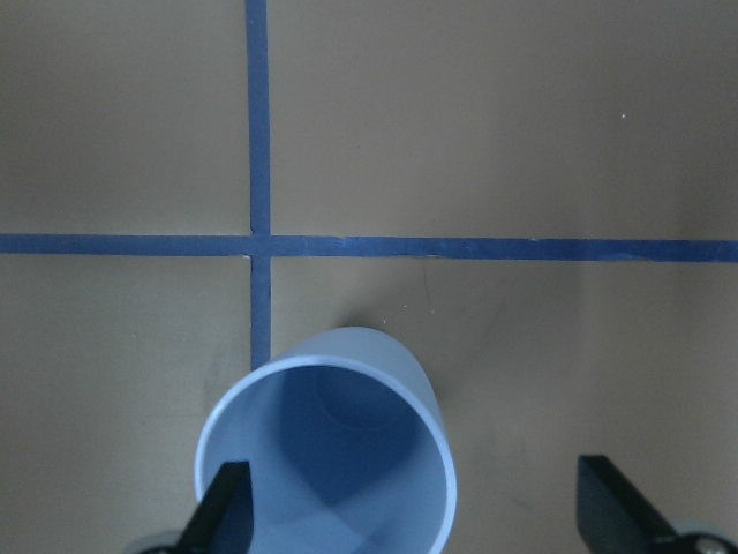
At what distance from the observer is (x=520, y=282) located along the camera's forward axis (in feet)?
0.821

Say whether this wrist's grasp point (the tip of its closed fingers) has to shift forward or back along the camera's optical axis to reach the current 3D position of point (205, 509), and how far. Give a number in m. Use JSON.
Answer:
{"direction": "back", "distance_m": 0.041}

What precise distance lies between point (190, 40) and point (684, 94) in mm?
227

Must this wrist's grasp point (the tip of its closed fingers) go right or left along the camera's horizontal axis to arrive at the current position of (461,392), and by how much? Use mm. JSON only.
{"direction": "right", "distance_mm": 32}

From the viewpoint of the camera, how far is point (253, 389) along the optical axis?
0.202 meters

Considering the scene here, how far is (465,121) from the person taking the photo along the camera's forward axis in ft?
0.808

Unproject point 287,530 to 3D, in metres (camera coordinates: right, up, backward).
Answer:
(-0.030, -0.090, -0.191)

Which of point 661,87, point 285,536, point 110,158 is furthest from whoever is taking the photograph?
point 110,158

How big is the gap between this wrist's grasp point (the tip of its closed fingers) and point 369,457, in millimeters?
92

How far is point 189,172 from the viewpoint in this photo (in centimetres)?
26.1

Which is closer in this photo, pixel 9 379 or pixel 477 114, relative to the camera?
pixel 477 114

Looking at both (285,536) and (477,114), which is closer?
(285,536)

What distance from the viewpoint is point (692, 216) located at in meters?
0.240

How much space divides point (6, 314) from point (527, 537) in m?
0.287

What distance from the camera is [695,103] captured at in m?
0.236

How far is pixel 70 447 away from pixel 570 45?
0.316 m

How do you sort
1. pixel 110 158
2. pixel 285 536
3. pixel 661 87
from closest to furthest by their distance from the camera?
1. pixel 285 536
2. pixel 661 87
3. pixel 110 158

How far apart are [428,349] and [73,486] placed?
20.2 centimetres

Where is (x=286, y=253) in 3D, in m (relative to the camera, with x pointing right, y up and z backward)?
(-0.041, 0.012, -0.260)

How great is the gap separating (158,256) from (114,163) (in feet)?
0.166

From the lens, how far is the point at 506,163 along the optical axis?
24.6 centimetres

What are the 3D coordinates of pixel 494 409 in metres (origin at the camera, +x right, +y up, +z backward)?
(0.059, -0.063, -0.257)

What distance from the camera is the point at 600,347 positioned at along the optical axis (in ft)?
0.819

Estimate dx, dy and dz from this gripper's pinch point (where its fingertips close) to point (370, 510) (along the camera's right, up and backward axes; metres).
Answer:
(-0.012, -0.034, -0.051)

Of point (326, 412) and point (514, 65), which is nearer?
point (514, 65)

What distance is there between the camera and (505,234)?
24.9cm

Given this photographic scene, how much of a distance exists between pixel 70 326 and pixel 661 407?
11.51 inches
